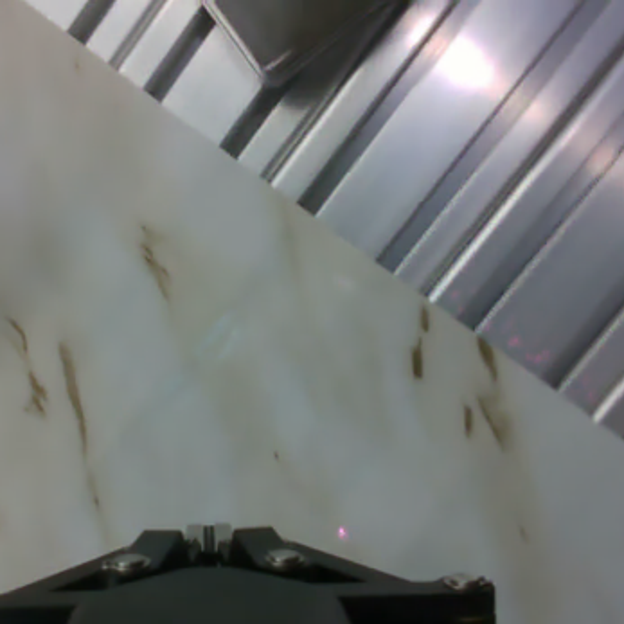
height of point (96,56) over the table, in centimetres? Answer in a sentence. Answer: Its height is 0.0 cm.
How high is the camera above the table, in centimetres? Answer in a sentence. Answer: The camera is at 33.4 cm.
